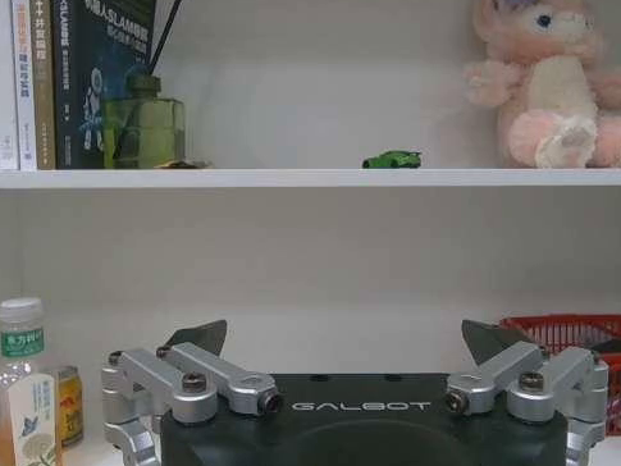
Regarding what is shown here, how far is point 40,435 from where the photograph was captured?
55.9 centimetres

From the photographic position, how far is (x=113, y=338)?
2.542 ft

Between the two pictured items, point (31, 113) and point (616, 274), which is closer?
point (31, 113)

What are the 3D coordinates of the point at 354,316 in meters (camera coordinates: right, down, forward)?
(0.068, 0.131, 0.792)

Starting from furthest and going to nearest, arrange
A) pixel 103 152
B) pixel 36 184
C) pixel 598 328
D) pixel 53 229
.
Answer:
pixel 598 328, pixel 53 229, pixel 103 152, pixel 36 184

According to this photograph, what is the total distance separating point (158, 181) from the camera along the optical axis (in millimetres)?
514

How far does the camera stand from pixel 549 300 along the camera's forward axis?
808 mm

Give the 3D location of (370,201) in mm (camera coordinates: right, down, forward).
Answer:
(93, -48, 774)

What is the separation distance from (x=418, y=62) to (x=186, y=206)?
0.414 metres

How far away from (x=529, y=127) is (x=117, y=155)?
51.0cm

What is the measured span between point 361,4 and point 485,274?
0.459 meters

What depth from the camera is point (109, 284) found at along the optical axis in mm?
766

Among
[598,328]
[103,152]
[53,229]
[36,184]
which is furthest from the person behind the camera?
[598,328]

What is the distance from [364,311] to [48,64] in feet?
1.774

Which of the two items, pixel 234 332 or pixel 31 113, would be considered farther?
pixel 234 332

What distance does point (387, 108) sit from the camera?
0.760 m

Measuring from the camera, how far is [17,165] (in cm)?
55.6

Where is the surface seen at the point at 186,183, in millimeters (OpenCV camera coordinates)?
(-126, -50, 515)

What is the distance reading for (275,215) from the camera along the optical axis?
76.8cm

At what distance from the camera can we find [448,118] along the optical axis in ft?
2.516

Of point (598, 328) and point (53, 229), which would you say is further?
point (598, 328)

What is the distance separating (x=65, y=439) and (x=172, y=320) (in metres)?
0.207

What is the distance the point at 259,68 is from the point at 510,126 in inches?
14.45
